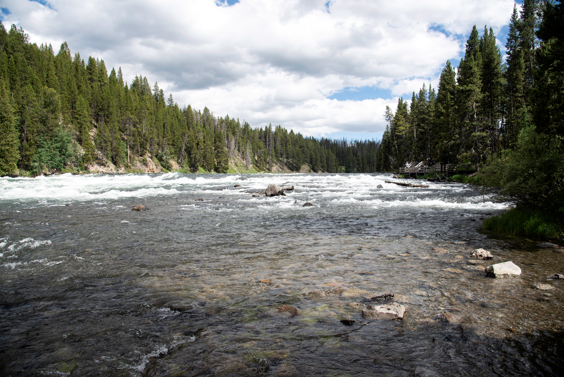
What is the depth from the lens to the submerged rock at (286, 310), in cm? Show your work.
Opposite edges: (278, 307), (296, 314)
Physical size across the view: about 32.9 cm
Size in pixels = sqrt((296 - 278)^2 + (314 - 307)^2) = 19 px
Focal length: about 280 px
Distance = focal length * physical size / size in pixels = 280 * 32.9 / 19 = 484.8 cm
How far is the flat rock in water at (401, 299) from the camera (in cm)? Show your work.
Opposite edges: (392, 297), (410, 299)
Physical size across the view: about 33.3 cm
Size in pixels = sqrt((410 - 392)^2 + (299 - 297)^2) = 18 px
Distance = focal length * physical size / size in pixels = 280 * 33.3 / 18 = 518.0 cm
